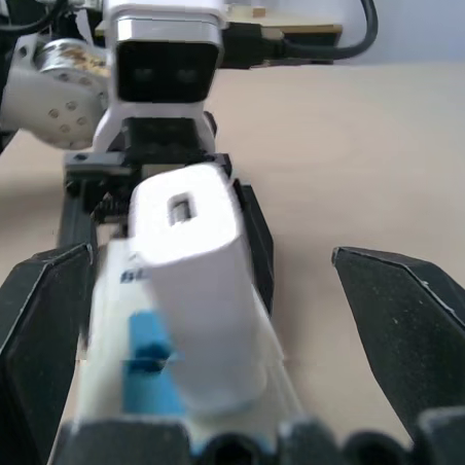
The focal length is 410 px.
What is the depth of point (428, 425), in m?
0.048
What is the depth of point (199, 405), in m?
0.108
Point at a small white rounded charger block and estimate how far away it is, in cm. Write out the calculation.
Location: (186, 218)
Edge pixels: (175, 170), (217, 413)
Span in pixels = √((217 − 175)² + (413 − 170)²) = 247 px
Physical span ≈ 6.9 cm
Distance from the camera = focal length × physical span / span in pixels = 410 × 6.9 / 247 = 11.5 cm
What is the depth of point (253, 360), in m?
0.110
